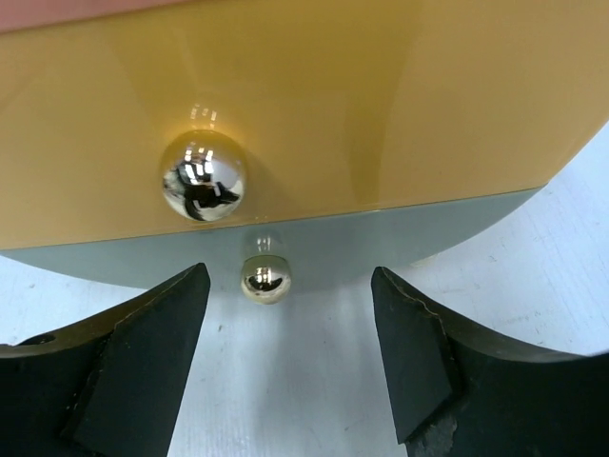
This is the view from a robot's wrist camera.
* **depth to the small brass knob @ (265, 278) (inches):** 5.9
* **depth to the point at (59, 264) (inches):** 5.7
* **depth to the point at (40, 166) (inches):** 3.8
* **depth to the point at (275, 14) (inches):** 2.6
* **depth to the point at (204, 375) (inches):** 7.9
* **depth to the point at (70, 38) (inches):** 2.6
